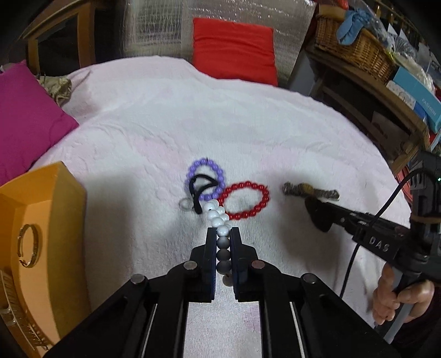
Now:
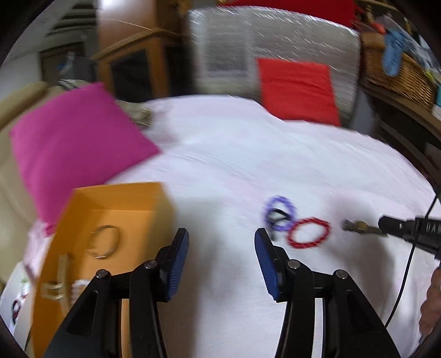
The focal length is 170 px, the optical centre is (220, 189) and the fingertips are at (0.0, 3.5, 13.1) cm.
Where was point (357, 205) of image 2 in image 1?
[300, 165]
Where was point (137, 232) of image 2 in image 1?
[46, 228]
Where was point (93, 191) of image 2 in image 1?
[7, 188]
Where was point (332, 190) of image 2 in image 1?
[268, 149]
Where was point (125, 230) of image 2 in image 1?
[40, 227]
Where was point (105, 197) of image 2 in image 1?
[18, 191]
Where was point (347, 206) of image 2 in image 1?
[288, 167]
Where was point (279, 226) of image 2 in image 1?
[205, 195]
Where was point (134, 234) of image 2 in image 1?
[45, 230]
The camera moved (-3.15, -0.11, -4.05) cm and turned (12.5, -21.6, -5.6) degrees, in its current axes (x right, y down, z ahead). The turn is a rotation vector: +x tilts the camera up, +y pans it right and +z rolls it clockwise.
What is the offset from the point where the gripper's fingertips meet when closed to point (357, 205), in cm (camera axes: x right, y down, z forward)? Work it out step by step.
Same point in image 1: (300, 165)
Lens distortion: too large to triangulate
Depth by eye ≈ 23.2 cm
Right of the camera ≈ 24.9 cm
Down from the camera ≈ 2.9 cm
Offset = (right, down, depth) − fingertips = (24.9, 2.9, 23.2) − (0.0, 3.5, 13.1) = (24.9, -0.6, 10.1) cm
Between the fingers? no
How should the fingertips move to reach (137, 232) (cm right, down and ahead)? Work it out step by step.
Same point in image 1: (46, 228)
Lens distortion: too large to triangulate
Depth by eye ≈ 22.8 cm
Right of the camera ≈ -12.3 cm
Down from the camera ≈ 6.5 cm
Offset = (right, down, depth) − fingertips = (-12.3, 6.5, 22.8) − (0.0, 3.5, 13.1) = (-12.3, 3.0, 9.7) cm
Between the fingers? no
